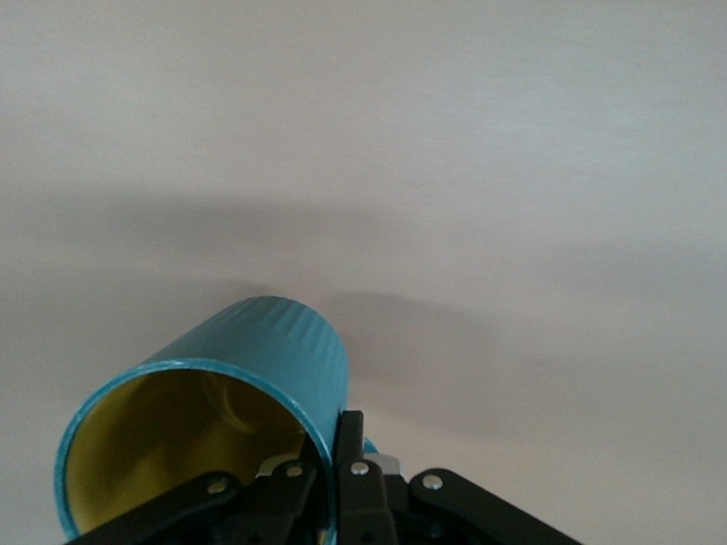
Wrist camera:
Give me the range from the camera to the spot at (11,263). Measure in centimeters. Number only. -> 27.0
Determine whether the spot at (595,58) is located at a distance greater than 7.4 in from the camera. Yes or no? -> Yes.
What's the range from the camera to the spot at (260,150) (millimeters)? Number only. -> 254
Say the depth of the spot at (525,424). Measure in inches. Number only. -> 11.5
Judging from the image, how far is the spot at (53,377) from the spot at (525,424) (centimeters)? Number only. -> 31.3
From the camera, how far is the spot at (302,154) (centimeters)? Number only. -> 25.5
